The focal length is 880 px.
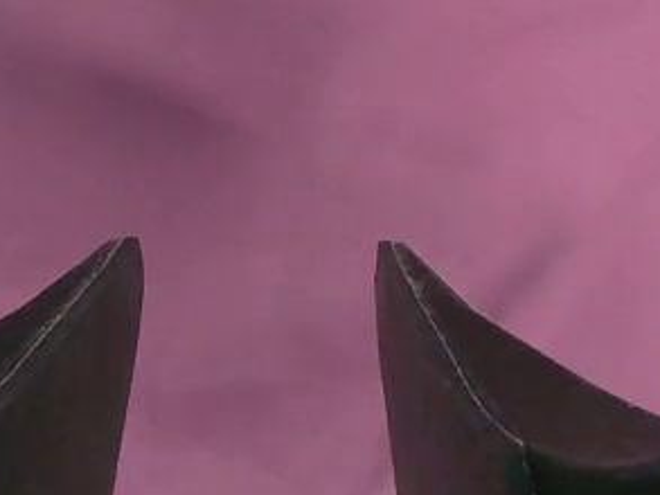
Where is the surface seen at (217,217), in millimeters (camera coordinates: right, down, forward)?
(-27, -7, 208)

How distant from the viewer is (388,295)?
0.138 m

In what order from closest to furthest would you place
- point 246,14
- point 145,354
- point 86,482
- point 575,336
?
1. point 86,482
2. point 246,14
3. point 145,354
4. point 575,336

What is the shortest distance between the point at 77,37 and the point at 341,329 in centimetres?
9.6

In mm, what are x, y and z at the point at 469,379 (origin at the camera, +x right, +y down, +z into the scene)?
(14, 13, 90)

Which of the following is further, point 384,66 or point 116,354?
point 384,66

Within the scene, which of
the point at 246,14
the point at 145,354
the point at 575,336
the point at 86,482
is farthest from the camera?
the point at 575,336

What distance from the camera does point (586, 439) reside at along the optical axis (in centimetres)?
7.2

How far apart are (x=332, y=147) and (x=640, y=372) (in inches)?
4.32

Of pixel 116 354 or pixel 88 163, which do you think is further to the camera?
pixel 88 163

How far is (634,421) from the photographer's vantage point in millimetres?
78

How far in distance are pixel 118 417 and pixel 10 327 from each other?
0.033 m

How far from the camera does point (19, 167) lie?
194 millimetres

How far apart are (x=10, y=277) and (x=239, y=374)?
0.200ft

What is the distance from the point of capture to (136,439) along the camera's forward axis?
0.227 m

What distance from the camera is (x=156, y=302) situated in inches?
8.39

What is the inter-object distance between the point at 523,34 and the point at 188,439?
5.13 inches

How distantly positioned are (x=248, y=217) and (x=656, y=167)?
0.339 feet

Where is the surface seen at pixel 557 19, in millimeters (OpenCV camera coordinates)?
(53, -53, 204)

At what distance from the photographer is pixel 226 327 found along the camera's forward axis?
219 mm

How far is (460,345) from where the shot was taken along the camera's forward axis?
0.326ft

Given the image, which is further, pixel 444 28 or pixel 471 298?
pixel 471 298

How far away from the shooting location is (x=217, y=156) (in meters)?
0.202
